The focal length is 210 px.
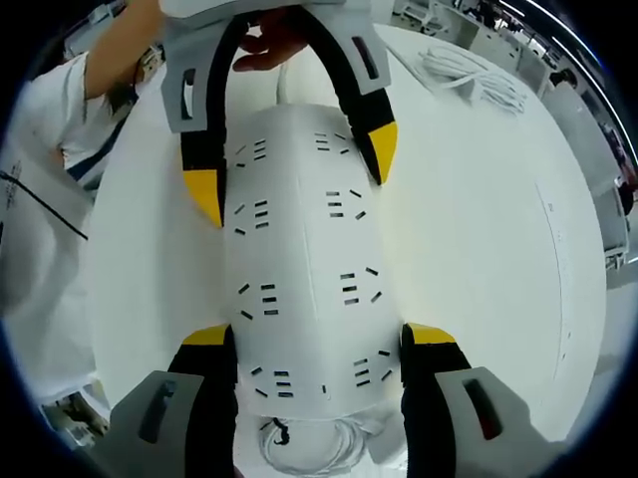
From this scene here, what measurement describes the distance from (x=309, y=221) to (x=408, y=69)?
0.277 meters

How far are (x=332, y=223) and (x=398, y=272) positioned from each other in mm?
57

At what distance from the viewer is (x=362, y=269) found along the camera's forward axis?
0.354 ft

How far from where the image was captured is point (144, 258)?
5.02 inches

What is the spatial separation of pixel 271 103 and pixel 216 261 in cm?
15.3

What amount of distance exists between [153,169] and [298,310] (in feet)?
0.620

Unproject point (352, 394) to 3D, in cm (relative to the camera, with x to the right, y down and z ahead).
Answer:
(1.8, 8.1, 8.5)

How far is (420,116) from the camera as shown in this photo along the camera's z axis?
17.3 centimetres

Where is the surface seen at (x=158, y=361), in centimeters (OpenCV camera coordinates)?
(-12.4, 9.7, 10.6)

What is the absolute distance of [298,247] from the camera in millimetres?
105

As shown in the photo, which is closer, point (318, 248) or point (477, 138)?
point (318, 248)

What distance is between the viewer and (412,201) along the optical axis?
14.5 cm

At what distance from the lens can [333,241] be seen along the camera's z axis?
10.9cm

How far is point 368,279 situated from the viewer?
0.107 metres

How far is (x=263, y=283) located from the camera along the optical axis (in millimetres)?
103

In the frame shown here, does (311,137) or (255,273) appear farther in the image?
(311,137)

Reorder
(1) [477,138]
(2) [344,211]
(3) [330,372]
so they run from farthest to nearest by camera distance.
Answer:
(1) [477,138], (2) [344,211], (3) [330,372]
